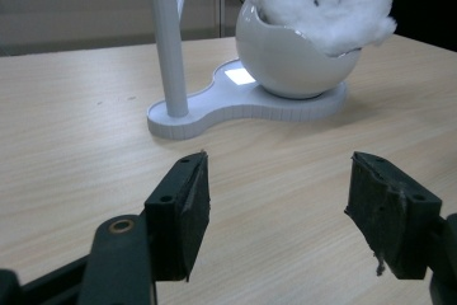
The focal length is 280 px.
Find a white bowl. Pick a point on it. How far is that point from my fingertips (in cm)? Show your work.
Where the fingertips would meet: pixel (282, 170), depth ≈ 11.4 cm
White bowl: pixel (295, 71), depth ≈ 25.5 cm
Forward = object depth - fingertip depth = 25.5 - 11.4 = 14.1 cm
Right of the fingertips ≈ 2.4 cm
Down from the fingertips ≈ -8.2 cm
Straight-line distance = √(forward² + right² + down²) = √(14.1² + 2.4² + (-8.2)²) = 16.5 cm
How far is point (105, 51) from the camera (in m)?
0.426
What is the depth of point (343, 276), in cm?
15.2
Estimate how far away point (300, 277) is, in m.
0.150
